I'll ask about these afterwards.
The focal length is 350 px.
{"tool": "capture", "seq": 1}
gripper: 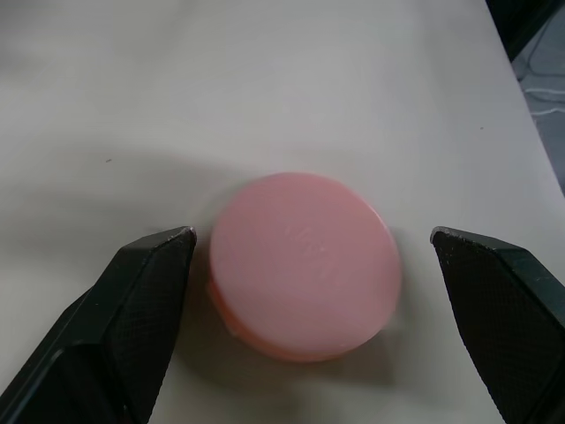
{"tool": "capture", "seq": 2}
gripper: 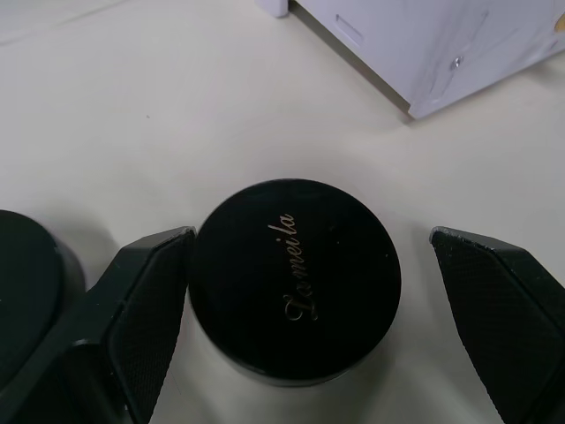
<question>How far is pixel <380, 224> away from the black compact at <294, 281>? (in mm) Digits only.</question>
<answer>30</answer>
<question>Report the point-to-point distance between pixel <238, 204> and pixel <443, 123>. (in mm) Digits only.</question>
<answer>114</answer>
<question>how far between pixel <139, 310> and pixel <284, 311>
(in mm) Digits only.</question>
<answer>34</answer>
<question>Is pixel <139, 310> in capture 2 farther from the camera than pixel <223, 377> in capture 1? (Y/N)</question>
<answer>N</answer>
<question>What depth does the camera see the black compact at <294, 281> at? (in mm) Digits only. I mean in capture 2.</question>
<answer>88</answer>
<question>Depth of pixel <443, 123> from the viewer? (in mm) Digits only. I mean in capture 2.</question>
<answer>158</answer>
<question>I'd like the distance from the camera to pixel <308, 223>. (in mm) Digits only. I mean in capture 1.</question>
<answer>95</answer>
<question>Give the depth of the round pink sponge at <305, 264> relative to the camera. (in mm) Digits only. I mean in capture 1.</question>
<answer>89</answer>
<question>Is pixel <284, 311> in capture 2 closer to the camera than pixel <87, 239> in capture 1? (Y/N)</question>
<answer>Y</answer>
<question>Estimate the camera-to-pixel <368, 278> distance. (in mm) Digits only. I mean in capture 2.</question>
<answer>90</answer>
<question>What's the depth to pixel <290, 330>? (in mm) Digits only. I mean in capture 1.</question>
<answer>81</answer>
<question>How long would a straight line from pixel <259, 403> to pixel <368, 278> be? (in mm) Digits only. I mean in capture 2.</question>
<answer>46</answer>
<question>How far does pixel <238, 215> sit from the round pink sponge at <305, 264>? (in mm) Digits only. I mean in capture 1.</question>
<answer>22</answer>
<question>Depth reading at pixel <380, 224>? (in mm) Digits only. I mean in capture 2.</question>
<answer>98</answer>
